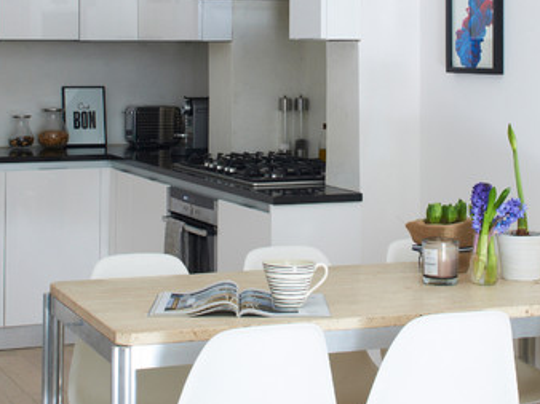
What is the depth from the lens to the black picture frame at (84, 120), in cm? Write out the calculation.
Edges: (83, 85), (83, 148)
True size parallel to the image plane ≈ 33.1 cm
Size in pixels = 148 − 85 = 63 px
Focal length ≈ 1290 px
Distance = focal length × true size / size in pixels = 1290 × 33.1 / 63 = 677.8 cm
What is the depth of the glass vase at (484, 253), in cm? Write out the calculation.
Edges: (482, 227), (482, 285)
True size parallel to the image plane ≈ 15.4 cm
Size in pixels = 285 − 227 = 58 px
Distance = focal length × true size / size in pixels = 1290 × 15.4 / 58 = 342.5 cm
